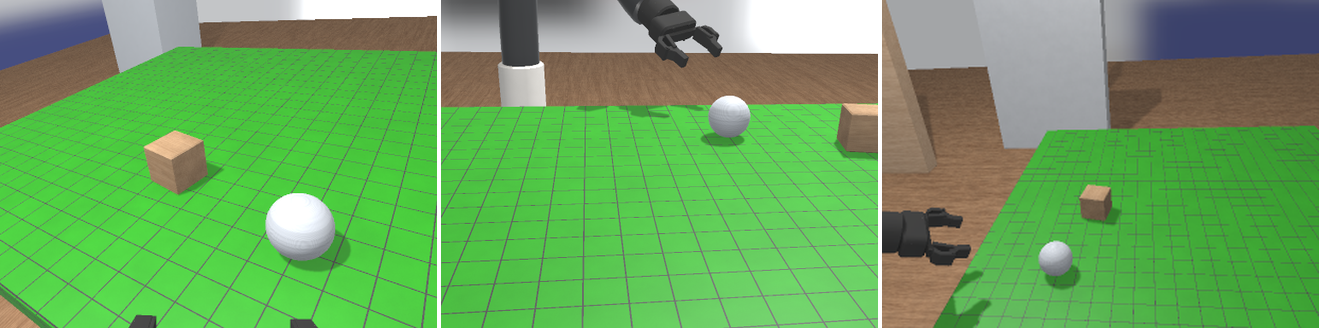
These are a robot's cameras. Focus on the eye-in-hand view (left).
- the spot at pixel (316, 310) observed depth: 10.2 inches.
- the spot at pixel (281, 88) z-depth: 25.7 inches.
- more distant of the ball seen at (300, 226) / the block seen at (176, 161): The block.
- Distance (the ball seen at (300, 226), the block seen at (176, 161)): 6.4 inches.
